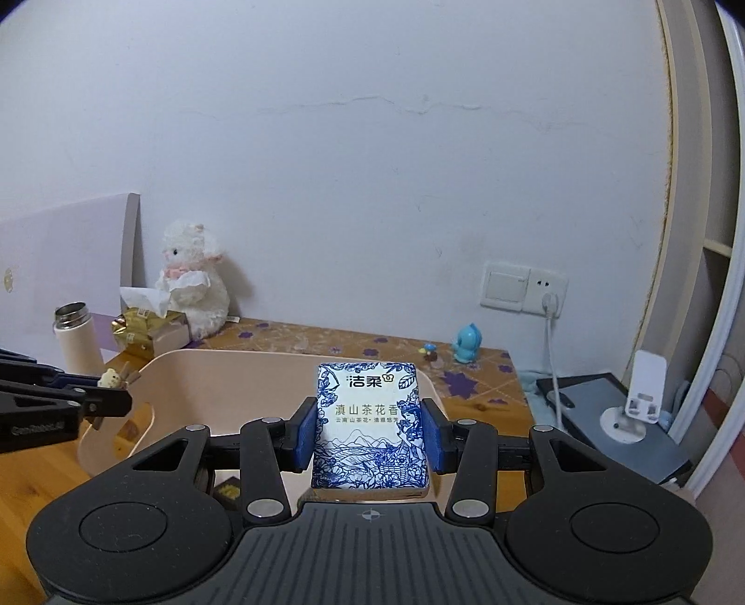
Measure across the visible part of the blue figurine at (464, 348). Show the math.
True span ≈ 7.4 cm
Opposite edges: (460, 362), (473, 323)
Span in the image = √((473 − 460)² + (362 − 323)²) = 41 px
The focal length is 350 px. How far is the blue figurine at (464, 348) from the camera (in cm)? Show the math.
Distance from the camera = focal length × true span / span in the image = 350 × 7.4 / 41 = 63.2 cm
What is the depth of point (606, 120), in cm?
45.7
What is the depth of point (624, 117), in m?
0.444
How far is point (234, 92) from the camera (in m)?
0.537
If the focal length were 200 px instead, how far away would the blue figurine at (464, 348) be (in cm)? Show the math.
Distance from the camera = focal length × true span / span in the image = 200 × 7.4 / 41 = 36.1 cm
